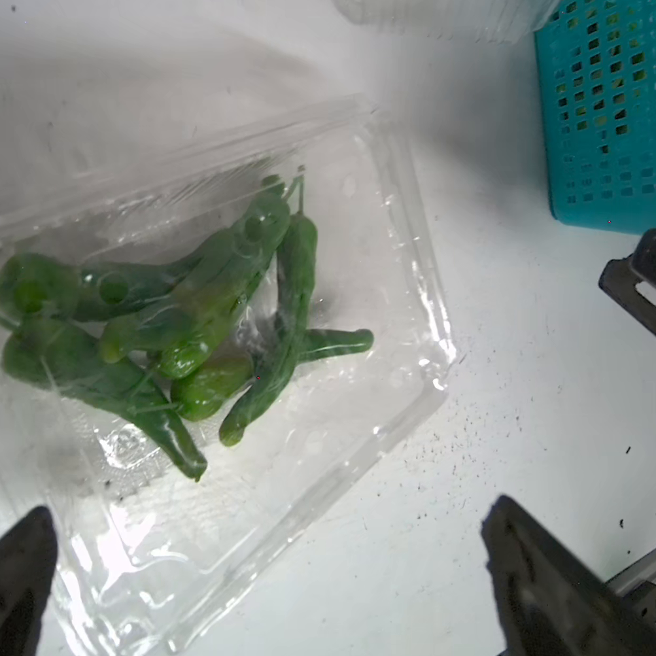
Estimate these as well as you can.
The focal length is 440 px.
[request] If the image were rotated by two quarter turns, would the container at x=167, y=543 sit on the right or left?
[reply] right
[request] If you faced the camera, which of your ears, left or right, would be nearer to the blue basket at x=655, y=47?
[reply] left
